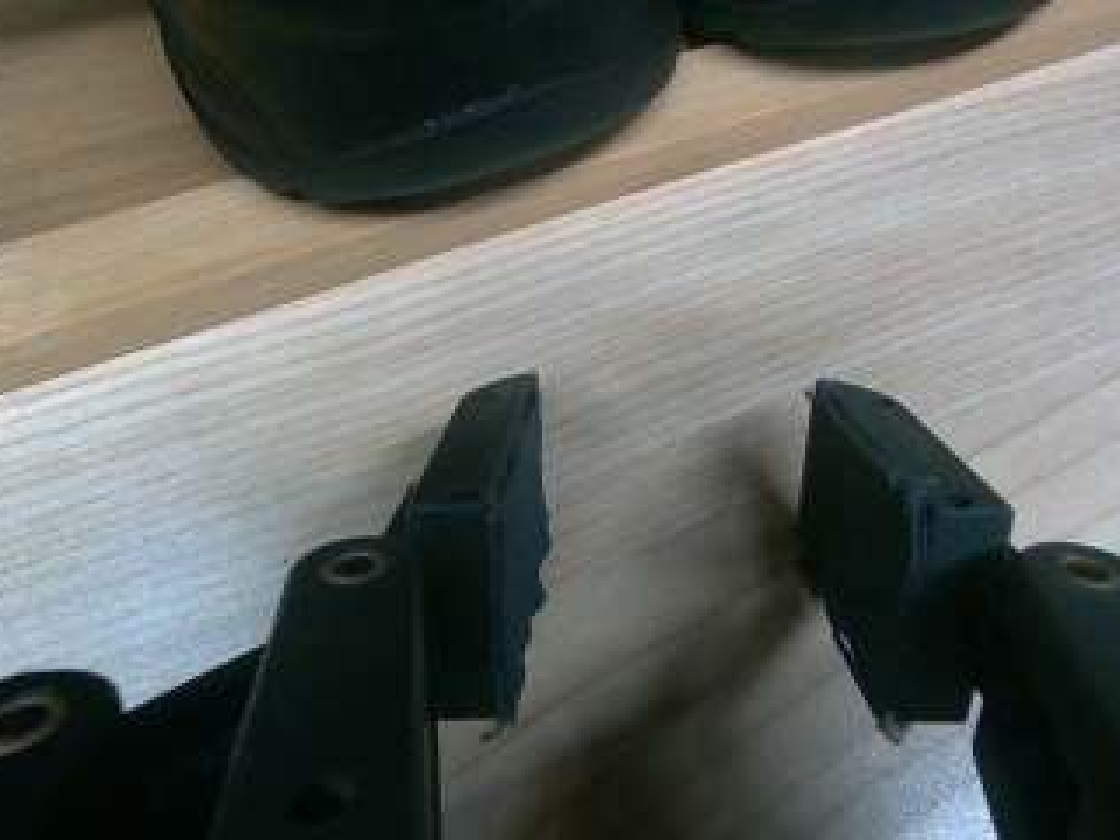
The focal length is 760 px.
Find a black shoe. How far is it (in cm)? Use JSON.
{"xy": [365, 99], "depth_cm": 10.3}
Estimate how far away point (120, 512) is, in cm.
10.9
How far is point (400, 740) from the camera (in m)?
0.051
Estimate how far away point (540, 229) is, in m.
0.135
